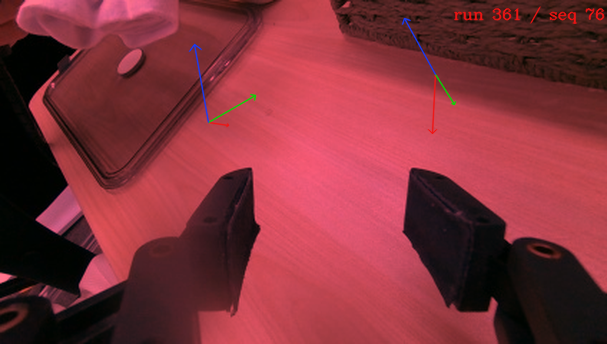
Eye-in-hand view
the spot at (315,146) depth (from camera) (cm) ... 19
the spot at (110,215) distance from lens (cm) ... 24
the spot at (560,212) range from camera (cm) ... 12
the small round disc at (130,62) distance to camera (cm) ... 34
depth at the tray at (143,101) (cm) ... 30
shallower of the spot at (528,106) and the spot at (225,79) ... spot at (528,106)
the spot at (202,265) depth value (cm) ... 7
